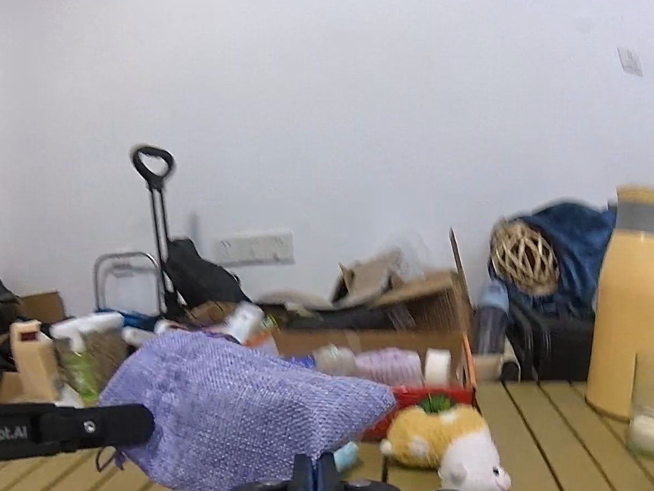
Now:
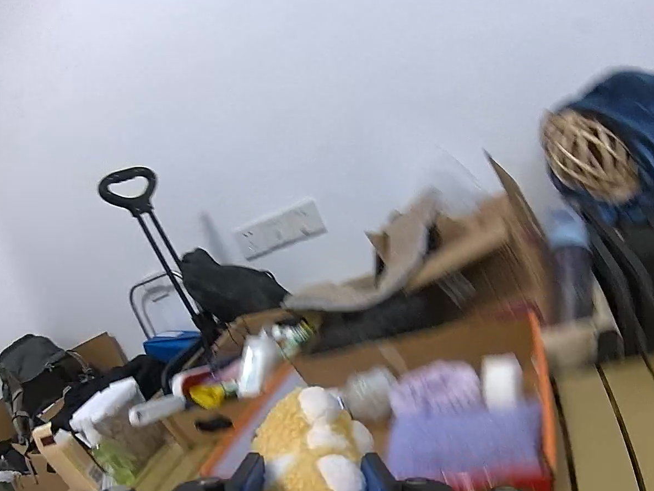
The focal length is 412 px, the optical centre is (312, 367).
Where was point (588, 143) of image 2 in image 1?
[526, 248]
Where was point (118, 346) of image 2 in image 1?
[63, 308]
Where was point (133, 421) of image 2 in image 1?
[127, 338]
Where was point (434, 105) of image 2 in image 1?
[417, 189]
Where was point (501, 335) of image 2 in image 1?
[440, 341]
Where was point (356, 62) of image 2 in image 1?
[370, 136]
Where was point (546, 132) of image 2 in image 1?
[496, 234]
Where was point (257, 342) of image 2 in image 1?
[249, 307]
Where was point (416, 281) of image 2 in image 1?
[377, 302]
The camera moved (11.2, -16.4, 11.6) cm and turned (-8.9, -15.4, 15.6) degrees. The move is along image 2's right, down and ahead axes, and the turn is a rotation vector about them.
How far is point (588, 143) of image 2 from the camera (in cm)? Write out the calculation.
In image 1: (526, 248)
Lens distortion: too large to triangulate
Depth ~ 54.7 cm
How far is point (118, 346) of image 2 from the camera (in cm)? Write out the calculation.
In image 1: (63, 308)
Lens distortion: too large to triangulate
Depth ~ 148.3 cm
